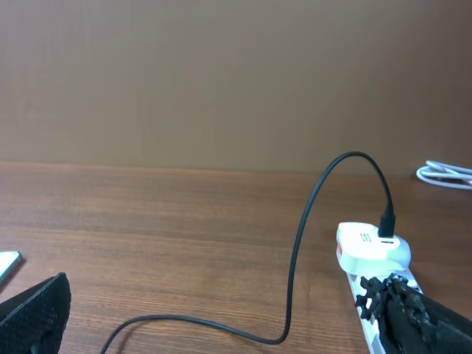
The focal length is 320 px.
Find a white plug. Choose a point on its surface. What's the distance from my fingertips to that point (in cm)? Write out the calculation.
Where the fingertips would meet: pixel (223, 293), depth: about 9.5 cm
White plug: pixel (372, 256), depth: about 32.2 cm
Forward = object depth - fingertip depth = 32.2 - 9.5 = 22.7 cm
Right of the fingertips: about 15.0 cm
Down from the fingertips: about 4.6 cm
Distance = sqrt(forward^2 + right^2 + down^2) = sqrt(22.7^2 + 15.0^2 + 4.6^2) = 27.6 cm
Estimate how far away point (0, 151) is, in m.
0.681
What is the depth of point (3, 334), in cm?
6.7
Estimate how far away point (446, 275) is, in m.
0.361
